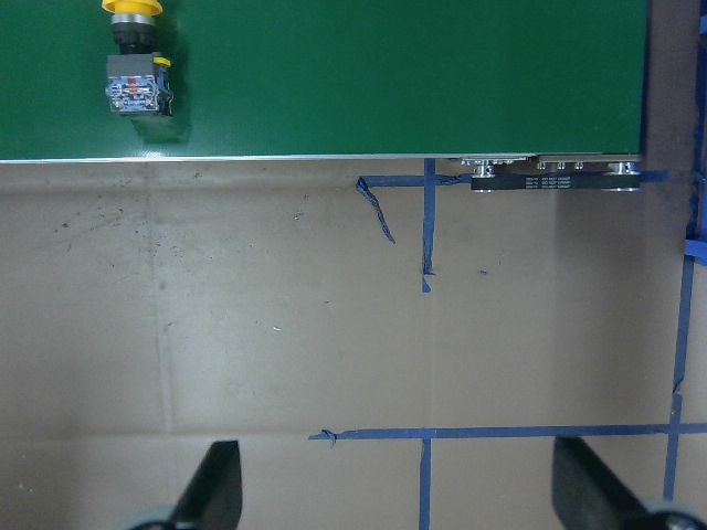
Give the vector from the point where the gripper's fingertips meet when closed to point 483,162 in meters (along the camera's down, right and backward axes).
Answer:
(-0.137, 0.087, -0.237)

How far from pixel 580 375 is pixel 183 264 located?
0.383 meters

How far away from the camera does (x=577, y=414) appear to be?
0.489m

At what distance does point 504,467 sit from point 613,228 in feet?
0.815

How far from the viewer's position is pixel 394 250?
0.467 m

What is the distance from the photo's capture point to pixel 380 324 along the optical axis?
0.477 meters

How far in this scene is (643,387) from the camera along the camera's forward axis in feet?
1.592

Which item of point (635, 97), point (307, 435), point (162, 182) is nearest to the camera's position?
point (635, 97)

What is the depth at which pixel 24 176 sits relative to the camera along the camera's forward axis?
17.98 inches

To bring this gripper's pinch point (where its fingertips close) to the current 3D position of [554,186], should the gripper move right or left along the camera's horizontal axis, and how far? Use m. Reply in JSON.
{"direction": "right", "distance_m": 0.142}

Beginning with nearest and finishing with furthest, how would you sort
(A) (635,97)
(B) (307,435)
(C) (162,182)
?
(A) (635,97), (C) (162,182), (B) (307,435)

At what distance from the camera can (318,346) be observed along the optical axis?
0.480 metres

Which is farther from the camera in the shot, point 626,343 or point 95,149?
point 626,343

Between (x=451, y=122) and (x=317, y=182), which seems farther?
(x=317, y=182)

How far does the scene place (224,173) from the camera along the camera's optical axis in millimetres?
457

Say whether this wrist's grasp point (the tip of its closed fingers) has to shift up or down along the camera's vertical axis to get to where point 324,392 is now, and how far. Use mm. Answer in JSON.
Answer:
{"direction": "down", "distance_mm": 63}

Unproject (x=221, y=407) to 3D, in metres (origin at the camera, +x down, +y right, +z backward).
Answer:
(0.136, -0.128, -0.488)

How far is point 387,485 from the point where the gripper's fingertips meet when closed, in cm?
37.4

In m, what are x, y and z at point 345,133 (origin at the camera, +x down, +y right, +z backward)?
(-0.098, -0.008, -0.382)

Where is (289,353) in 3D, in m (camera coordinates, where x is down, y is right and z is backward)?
(0.083, -0.062, -0.481)

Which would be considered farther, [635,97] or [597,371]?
[597,371]

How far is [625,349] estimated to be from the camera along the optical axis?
1.576 ft

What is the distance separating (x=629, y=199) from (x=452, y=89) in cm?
20.5

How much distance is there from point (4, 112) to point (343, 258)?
0.287 meters

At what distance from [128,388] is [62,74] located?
0.279 meters

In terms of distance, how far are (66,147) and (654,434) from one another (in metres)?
0.574

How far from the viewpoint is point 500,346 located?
0.480 m
